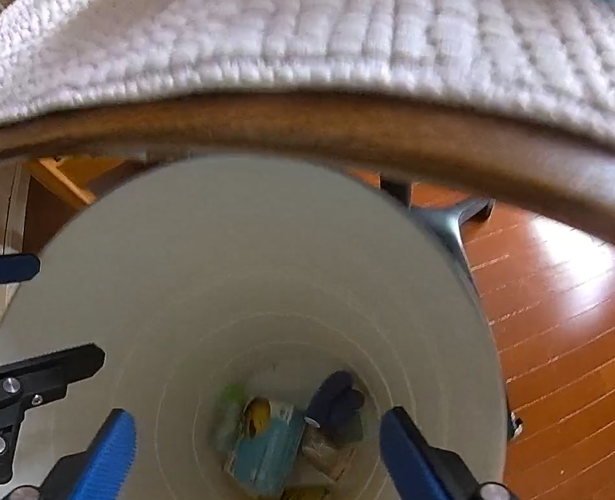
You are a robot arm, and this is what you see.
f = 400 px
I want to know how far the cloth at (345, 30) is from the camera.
9.2 cm
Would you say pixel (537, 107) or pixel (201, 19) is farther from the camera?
pixel (201, 19)
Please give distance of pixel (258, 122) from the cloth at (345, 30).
3.4 cm
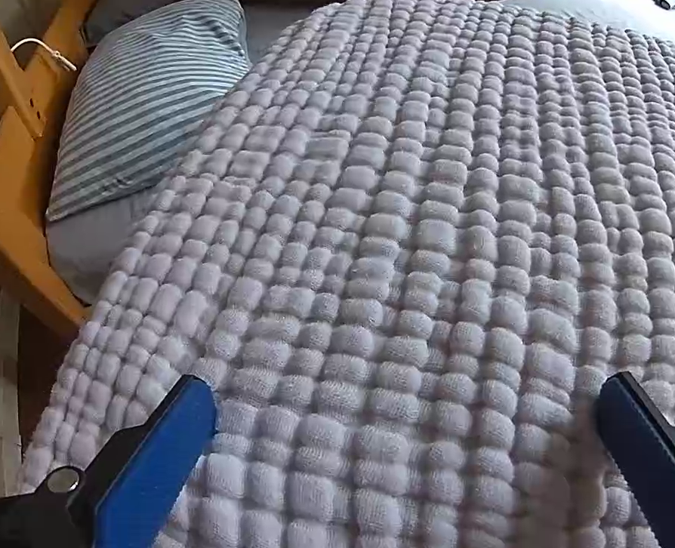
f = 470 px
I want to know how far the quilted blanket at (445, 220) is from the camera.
13.5 cm
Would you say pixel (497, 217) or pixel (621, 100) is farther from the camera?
pixel (621, 100)
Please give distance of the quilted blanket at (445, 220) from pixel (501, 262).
2.2 cm
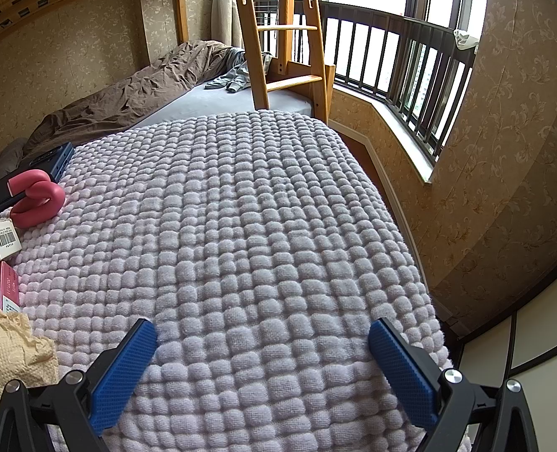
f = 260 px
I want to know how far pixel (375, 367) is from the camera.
9.5 cm
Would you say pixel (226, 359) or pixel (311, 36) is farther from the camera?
pixel (311, 36)
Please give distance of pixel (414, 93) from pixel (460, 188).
82.3 cm
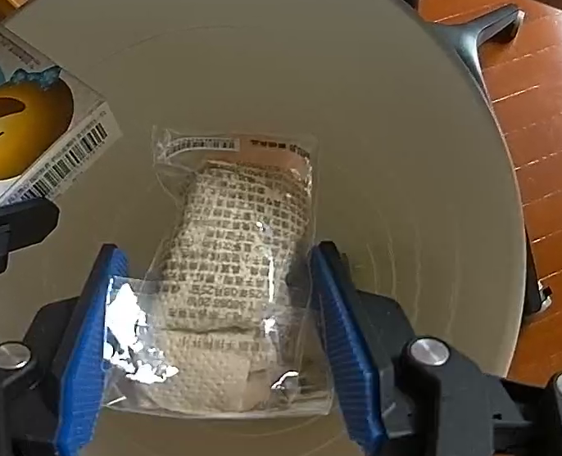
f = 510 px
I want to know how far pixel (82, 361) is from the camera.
8.2 cm
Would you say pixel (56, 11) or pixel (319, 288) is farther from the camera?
pixel (56, 11)
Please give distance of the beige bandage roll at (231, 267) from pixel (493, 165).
8.8 cm
